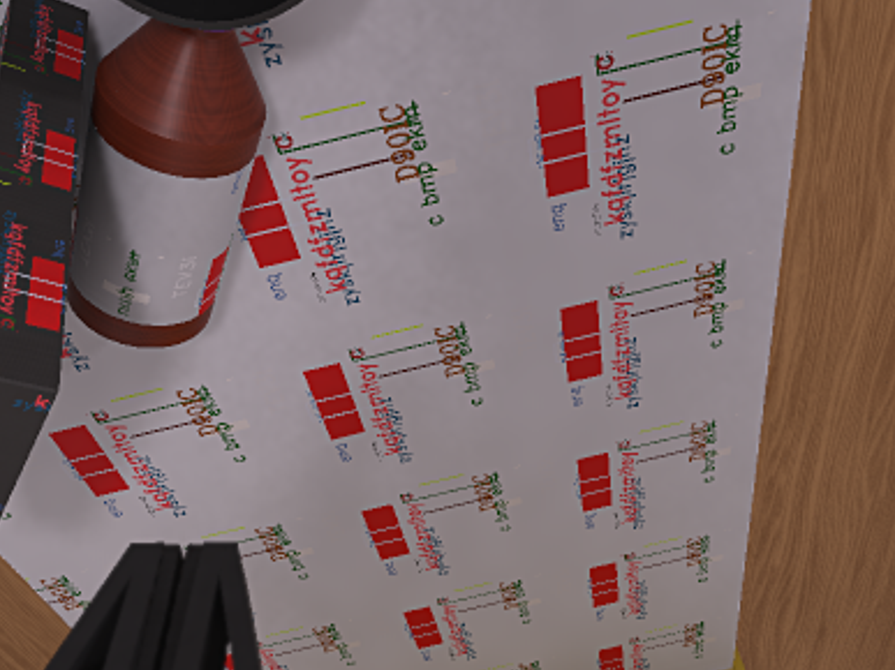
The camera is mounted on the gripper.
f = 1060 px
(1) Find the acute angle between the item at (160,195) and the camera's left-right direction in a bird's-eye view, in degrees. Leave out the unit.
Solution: 69
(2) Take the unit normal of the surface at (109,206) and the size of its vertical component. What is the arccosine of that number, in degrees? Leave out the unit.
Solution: 42
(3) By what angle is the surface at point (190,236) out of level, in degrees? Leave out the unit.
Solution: 19
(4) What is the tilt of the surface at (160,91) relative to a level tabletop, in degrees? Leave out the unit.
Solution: 41
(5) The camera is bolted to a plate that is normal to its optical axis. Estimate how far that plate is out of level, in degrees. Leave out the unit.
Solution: 48
